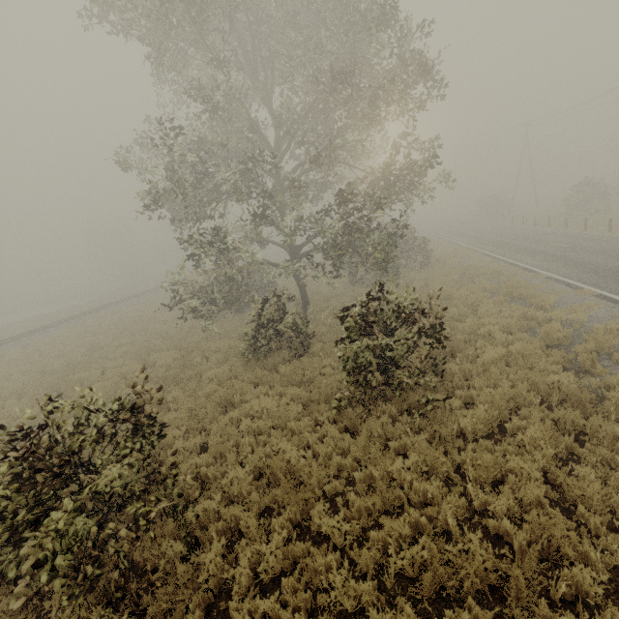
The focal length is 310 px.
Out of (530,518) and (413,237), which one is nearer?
(530,518)

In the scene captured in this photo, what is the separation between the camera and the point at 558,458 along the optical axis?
5.30 metres

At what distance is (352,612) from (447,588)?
4.32 ft

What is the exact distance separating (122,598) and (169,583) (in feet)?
3.85

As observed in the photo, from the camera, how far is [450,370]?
873 cm

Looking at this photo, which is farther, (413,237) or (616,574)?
(413,237)

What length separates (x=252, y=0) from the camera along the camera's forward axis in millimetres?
12188

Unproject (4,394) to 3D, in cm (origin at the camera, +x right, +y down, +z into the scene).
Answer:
(-1369, 380, 1388)

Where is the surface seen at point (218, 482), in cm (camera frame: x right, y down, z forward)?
(-192, 363, 650)

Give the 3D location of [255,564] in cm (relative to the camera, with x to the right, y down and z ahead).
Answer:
(-85, 402, 488)

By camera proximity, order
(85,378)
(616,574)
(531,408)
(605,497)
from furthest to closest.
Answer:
(85,378) → (531,408) → (605,497) → (616,574)

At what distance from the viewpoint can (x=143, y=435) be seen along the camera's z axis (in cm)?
570

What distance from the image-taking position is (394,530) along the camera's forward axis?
481cm

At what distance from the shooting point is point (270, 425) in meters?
7.97

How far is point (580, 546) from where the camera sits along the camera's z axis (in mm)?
4148

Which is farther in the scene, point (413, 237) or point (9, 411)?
point (413, 237)

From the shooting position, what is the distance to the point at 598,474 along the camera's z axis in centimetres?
534

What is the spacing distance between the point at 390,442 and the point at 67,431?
590cm

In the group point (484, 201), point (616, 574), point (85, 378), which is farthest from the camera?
point (484, 201)

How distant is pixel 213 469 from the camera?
6898 millimetres

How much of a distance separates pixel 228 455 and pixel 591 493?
659 cm
